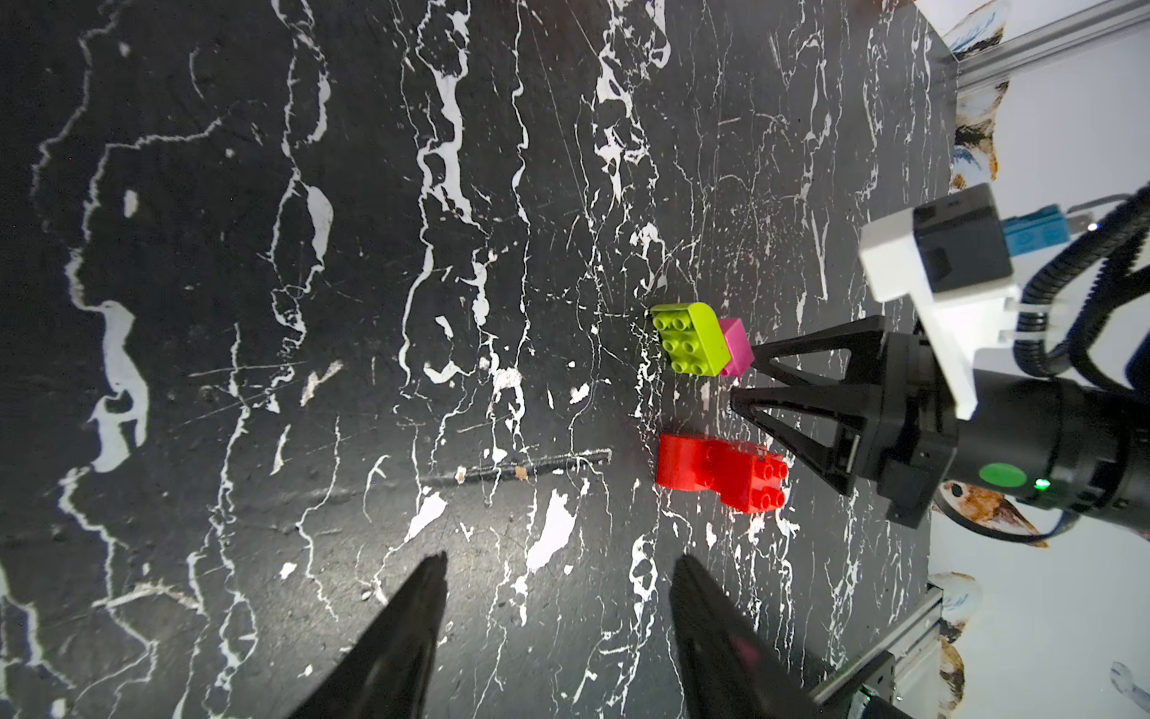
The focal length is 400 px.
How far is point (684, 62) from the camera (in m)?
0.27
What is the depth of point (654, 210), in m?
0.26
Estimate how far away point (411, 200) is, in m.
0.18
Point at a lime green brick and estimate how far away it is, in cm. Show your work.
Pixel: (692, 340)
Endpoints: (679, 303), (705, 375)
Size in the image = √((705 - 679)² + (375 - 303)²) = 77 px
Physical size ≈ 4.5 cm
Distance from the camera = focal length × physical size / size in the image = 400 × 4.5 / 77 = 23.4 cm
